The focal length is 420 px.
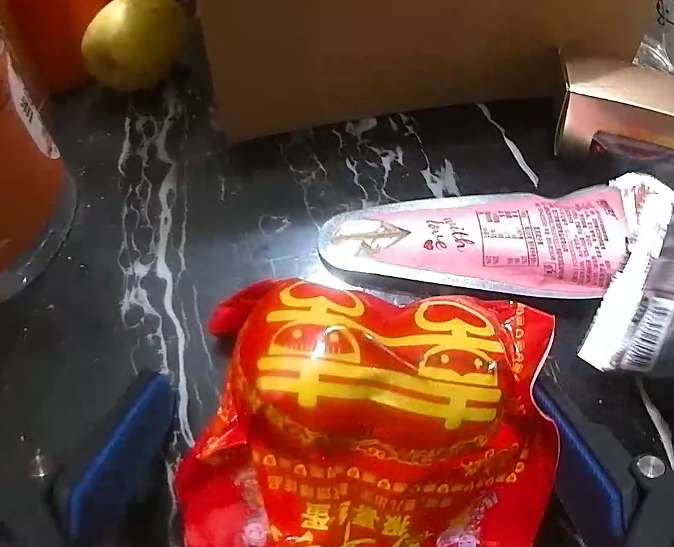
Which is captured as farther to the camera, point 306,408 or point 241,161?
point 241,161

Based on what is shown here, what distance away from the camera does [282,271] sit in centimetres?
13.7

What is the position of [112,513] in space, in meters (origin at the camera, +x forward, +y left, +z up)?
(0.068, 0.047, -0.050)

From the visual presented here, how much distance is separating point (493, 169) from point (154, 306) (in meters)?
0.139

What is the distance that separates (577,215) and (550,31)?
0.087 metres

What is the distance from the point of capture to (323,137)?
0.170 m

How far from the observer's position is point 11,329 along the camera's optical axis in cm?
12.3

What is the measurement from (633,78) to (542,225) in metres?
0.091

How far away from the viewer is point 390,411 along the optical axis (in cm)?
7.9

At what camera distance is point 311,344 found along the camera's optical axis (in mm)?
82

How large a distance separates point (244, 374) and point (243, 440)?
0.015 meters

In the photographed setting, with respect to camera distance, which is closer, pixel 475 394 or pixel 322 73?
pixel 475 394

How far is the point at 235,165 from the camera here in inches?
6.37

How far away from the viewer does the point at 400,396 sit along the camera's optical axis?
0.259 ft

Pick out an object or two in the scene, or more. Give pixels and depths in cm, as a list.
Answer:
- pink pouch (473, 243): 13.2 cm
- red packet (371, 441): 7.9 cm

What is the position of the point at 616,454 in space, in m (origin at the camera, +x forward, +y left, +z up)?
(0.068, -0.058, -0.039)

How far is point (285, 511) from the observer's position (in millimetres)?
76

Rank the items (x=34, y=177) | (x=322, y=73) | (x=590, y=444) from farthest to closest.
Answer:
1. (x=322, y=73)
2. (x=34, y=177)
3. (x=590, y=444)
